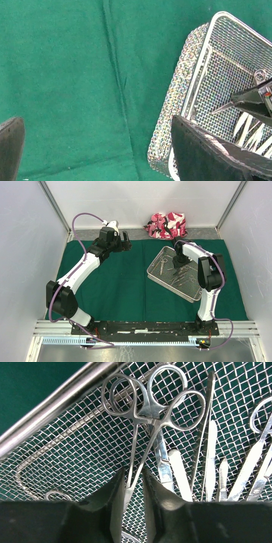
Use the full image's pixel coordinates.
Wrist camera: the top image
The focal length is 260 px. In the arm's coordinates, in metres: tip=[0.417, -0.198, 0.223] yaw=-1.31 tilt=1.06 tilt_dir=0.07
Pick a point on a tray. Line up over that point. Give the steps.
Tray: pixel (196, 58)
Where the gripper would land: (47, 125)
Offset right in the image ≈ 0.189 m
Offset up in the image ≈ 0.089 m
Image right, in the arm's axes = (cos(yaw), sin(yaw)) = (cos(-1.31), sin(-1.31)) = (0.258, -0.966)
Image up, in the arm's axes = (-sin(yaw), cos(yaw)) = (0.966, 0.258)
Move = offset right × image right + offset up × image up = 0.189 × (0.258, -0.966) + 0.089 × (0.966, 0.258) = (0.135, -0.160) m
New position = tip + move = (0.417, -0.198) + (0.135, -0.160) = (0.552, -0.358) m
Distance to move = √(0.135² + (-0.160)²) = 0.209 m
Lined up to begin with (within 0.02 m)? 0.209 ≥ 0.02, so no
